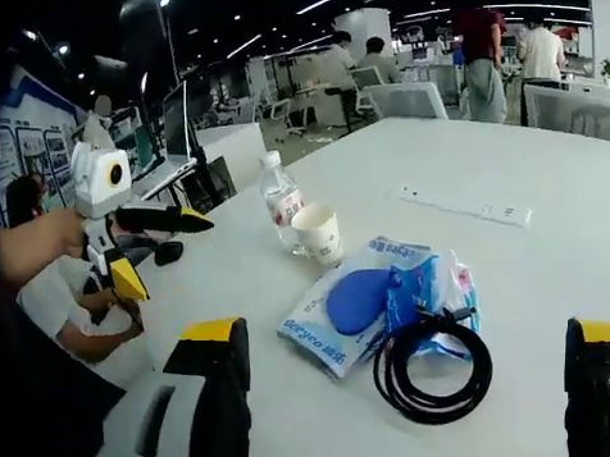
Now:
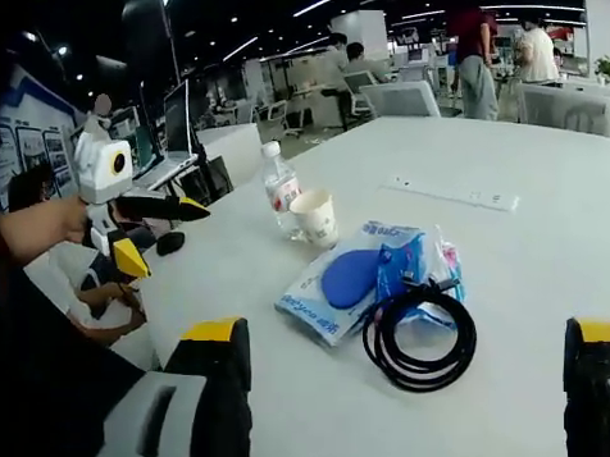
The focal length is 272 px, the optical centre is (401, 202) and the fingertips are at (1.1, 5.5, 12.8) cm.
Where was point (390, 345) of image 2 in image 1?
[402, 379]
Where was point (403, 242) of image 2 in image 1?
[413, 264]
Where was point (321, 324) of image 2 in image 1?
[327, 353]
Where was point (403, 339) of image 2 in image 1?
[415, 371]
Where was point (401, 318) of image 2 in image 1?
[414, 351]
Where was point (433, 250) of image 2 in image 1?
[448, 276]
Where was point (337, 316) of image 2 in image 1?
[344, 344]
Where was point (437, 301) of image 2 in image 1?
[451, 331]
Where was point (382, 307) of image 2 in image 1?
[393, 337]
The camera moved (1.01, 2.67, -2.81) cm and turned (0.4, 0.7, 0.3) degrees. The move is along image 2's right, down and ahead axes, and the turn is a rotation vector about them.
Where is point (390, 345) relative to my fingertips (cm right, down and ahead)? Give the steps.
In image 1: (402, 379)
Lens distortion: too large to triangulate
Depth ≈ 25.1 cm
Right of the camera ≈ -1.1 cm
Down from the camera ≈ 14.6 cm
Offset = (right, down, depth) − fingertips = (-1.1, 14.6, 25.1) − (1.1, 5.5, 12.8) = (-2.2, 9.1, 12.3) cm
Would the fingertips close on that exact spot? no
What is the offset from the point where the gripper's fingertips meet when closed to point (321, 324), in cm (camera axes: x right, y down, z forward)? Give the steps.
In image 1: (327, 353)
Lens distortion: too large to triangulate
Depth ≈ 28.7 cm
Right of the camera ≈ -9.4 cm
Down from the camera ≈ 14.3 cm
Offset = (right, down, depth) − fingertips = (-9.4, 14.3, 28.7) − (1.1, 5.5, 12.8) = (-10.5, 8.8, 15.9) cm
Would the fingertips close on that exact spot? no
